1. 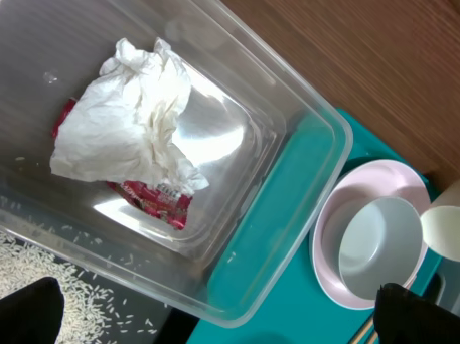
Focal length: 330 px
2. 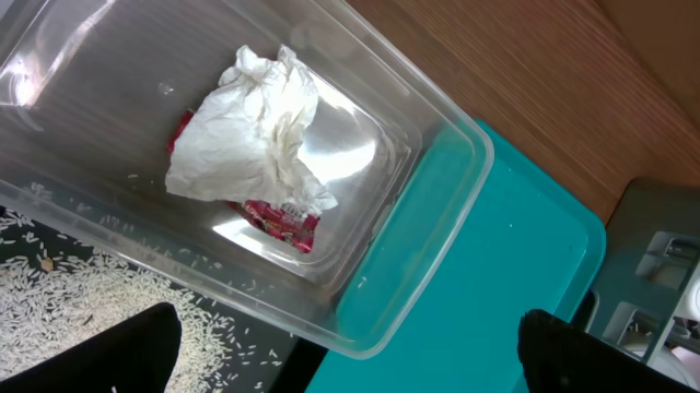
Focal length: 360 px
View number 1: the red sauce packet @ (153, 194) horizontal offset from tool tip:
Left 5.6 centimetres.
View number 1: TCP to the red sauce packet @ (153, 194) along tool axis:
17.3 centimetres.
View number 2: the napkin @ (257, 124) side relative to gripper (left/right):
Left.
